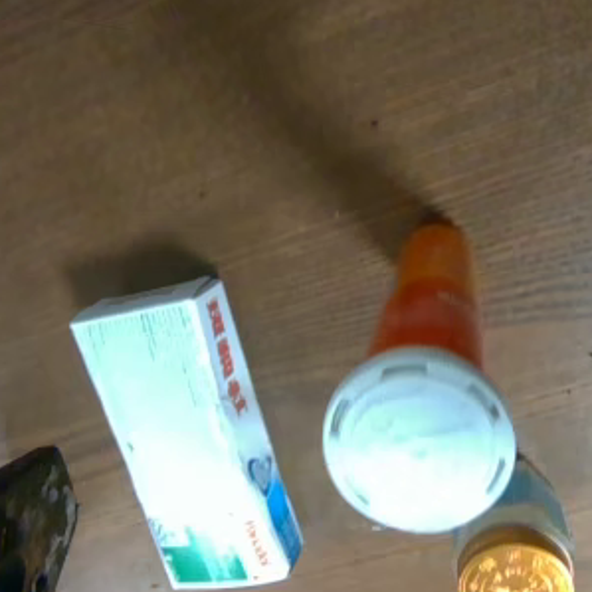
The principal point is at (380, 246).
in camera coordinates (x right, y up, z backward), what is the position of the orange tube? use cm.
(1.2, -1.4, -14.6)
